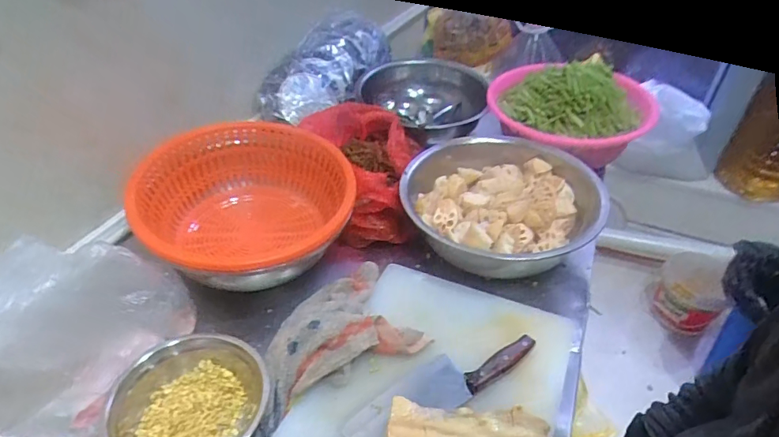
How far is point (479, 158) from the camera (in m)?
0.836
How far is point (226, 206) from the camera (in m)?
0.783
